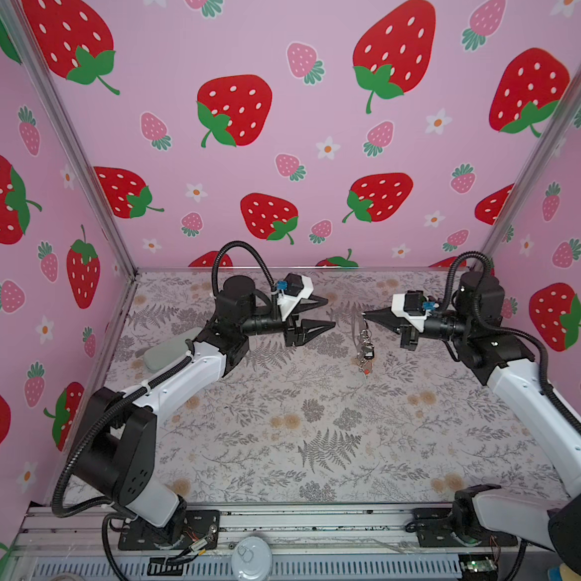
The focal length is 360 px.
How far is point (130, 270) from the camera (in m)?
1.248
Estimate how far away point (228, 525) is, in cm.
77.7
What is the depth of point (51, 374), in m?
0.843
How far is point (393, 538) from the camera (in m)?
0.749
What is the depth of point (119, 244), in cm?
116.5
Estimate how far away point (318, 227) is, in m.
1.160
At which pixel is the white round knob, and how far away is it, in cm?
(251, 557), 67.7 cm
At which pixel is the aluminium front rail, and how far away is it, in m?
(295, 529), 0.772 m
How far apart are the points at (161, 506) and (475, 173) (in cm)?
110.0
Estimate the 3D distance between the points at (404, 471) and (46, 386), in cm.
84.5
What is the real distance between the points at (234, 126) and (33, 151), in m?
0.456
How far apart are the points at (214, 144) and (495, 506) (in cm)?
98.4
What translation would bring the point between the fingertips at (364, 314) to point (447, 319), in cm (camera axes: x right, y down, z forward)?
12.9, 0.7, -6.6
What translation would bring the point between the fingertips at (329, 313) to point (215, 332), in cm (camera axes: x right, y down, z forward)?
-21.8, 3.2, -7.7
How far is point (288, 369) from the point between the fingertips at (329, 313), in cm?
31.7
